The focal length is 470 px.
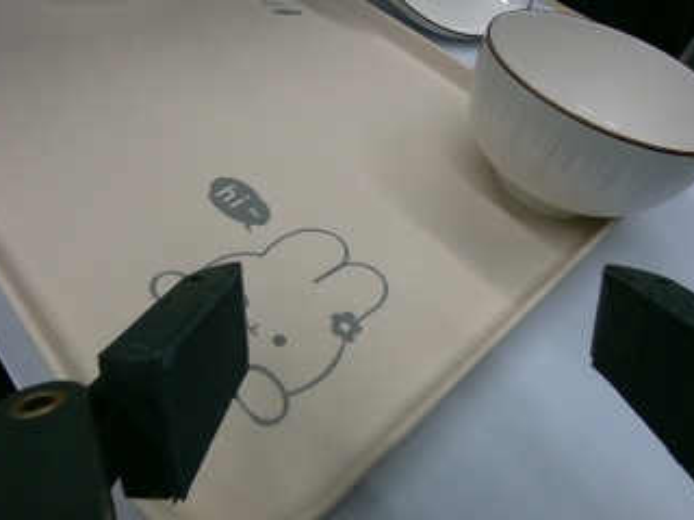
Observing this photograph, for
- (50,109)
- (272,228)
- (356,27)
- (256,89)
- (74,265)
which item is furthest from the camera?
(356,27)

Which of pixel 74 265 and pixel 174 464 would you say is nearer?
pixel 174 464

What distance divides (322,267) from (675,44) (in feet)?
6.918

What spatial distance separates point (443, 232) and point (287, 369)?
9.5 centimetres

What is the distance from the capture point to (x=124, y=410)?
0.067 m

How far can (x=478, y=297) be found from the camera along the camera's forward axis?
18.8 centimetres

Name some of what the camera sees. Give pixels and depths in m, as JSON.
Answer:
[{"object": "rabbit", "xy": [289, 326], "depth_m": 0.167}]

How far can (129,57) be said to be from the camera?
26.0cm

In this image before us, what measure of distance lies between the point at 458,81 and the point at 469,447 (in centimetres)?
23.1

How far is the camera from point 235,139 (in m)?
0.229

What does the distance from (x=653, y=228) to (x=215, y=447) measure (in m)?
0.237

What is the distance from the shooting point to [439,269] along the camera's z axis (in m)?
0.195

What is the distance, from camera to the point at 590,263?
0.215 m

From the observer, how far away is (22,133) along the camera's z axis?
21.0cm

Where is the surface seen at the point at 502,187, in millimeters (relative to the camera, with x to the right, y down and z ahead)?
(80, -37, 238)

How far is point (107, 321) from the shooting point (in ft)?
0.520

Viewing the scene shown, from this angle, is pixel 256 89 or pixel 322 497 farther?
pixel 256 89

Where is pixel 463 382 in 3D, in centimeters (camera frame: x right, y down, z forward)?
(4.1, 4.3, 16.4)
